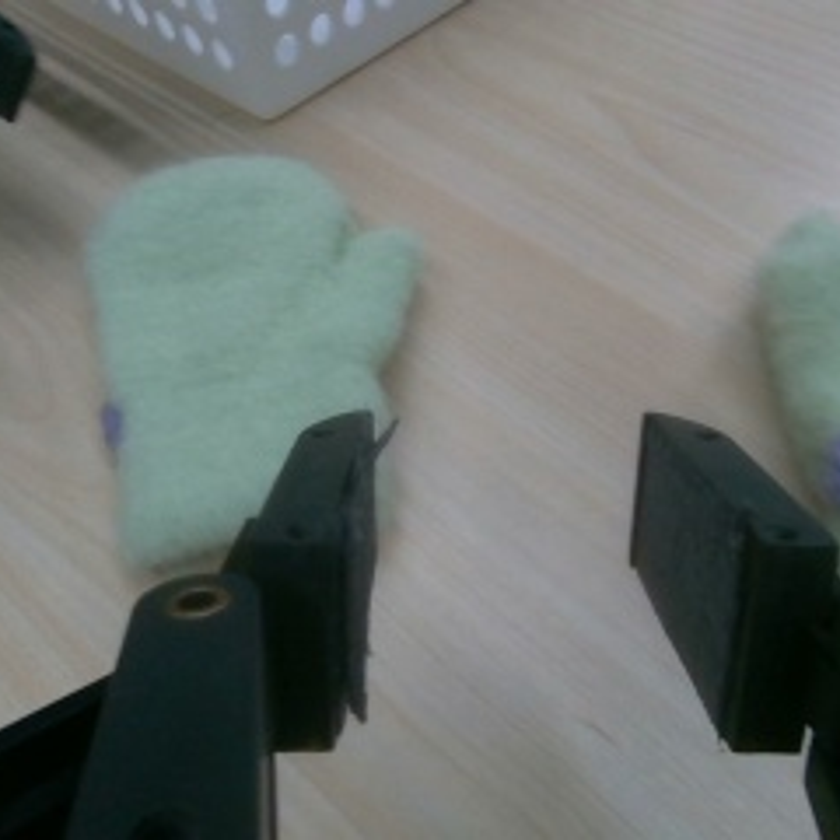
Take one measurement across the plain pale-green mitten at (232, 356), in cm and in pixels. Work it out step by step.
Real size ≈ 6.9 cm
Opposite edges: (104, 372), (399, 337)
Size in the image = sqrt((399 - 104)^2 + (372 - 337)^2) = 297 px
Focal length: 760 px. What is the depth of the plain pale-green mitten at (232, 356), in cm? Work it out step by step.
Distance = focal length * real size / size in the image = 760 * 6.9 / 297 = 17.7 cm
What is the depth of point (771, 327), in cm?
17.8
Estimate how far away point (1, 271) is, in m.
0.219
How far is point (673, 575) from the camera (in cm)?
9.0
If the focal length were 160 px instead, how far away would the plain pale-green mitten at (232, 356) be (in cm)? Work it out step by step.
Distance = focal length * real size / size in the image = 160 * 6.9 / 297 = 3.7 cm
